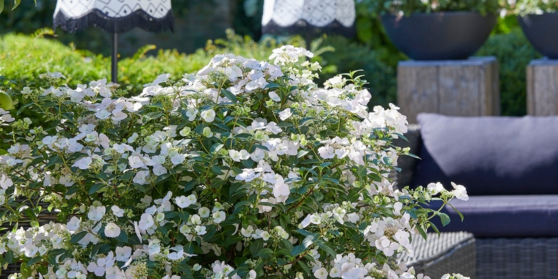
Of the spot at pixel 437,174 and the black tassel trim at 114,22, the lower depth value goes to the black tassel trim at 114,22.
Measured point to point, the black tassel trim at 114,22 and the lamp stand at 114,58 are 0.5 ft apart.
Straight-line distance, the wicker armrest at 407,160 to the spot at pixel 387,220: 5.2 ft.
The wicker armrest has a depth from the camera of 14.8 ft.
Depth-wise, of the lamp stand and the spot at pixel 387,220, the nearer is the spot at pixel 387,220.
